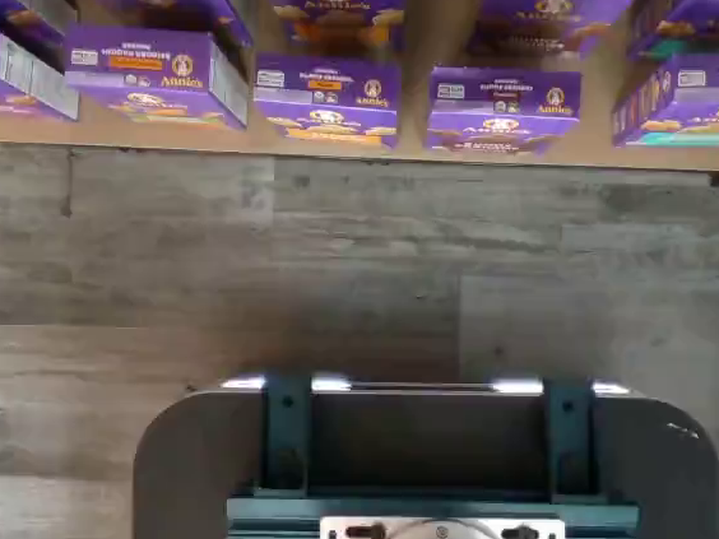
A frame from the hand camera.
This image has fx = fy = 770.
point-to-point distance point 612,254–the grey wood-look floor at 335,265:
35.4 cm
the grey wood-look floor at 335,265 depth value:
99.3 cm
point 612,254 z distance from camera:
98.0 cm
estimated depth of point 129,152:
100.4 cm
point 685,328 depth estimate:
97.5 cm
